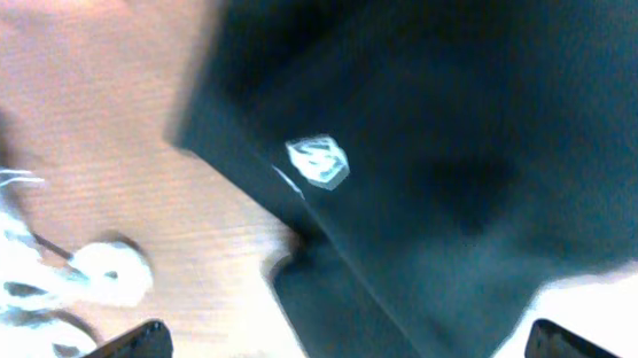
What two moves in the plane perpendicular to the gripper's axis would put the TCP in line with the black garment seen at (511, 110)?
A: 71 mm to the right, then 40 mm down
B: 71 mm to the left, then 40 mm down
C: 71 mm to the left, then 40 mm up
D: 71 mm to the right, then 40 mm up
D
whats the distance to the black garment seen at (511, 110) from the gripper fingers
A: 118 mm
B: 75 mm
A
